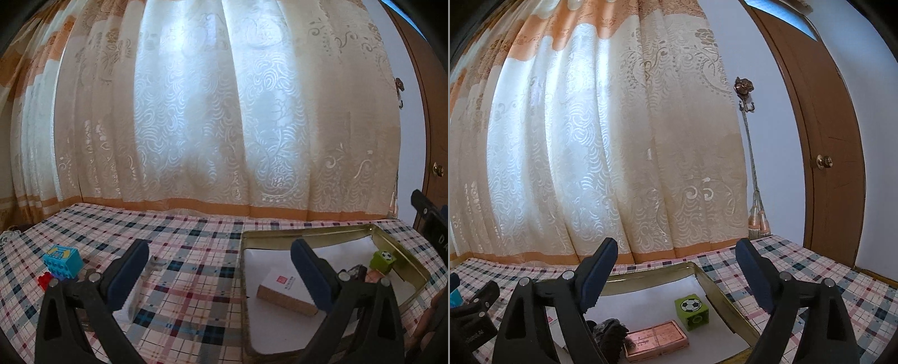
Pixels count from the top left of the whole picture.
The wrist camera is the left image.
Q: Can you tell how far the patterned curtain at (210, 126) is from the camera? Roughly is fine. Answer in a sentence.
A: The camera's distance to the patterned curtain at (210, 126) comes out to 36 cm.
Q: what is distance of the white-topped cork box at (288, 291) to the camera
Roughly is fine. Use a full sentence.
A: Seen from the camera, the white-topped cork box at (288, 291) lies at a depth of 16 cm.
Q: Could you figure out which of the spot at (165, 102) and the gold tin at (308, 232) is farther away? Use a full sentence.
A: From the camera's viewpoint, the farther of the spot at (165, 102) and the gold tin at (308, 232) is the spot at (165, 102).
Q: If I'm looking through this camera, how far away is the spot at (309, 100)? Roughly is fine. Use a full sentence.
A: In camera coordinates, the spot at (309, 100) has a depth of 31 cm.
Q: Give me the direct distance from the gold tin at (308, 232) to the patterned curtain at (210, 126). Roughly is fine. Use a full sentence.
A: Taking depth into account, the gold tin at (308, 232) and the patterned curtain at (210, 126) are 29 cm apart.
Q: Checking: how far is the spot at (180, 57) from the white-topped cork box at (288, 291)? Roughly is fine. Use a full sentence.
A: A straight line from the spot at (180, 57) to the white-topped cork box at (288, 291) would be 54 cm long.
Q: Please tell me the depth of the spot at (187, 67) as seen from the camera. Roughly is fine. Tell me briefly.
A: The depth of the spot at (187, 67) is 35 cm.
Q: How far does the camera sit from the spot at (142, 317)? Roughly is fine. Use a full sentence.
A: The distance between the lens and the spot at (142, 317) is 15 cm.
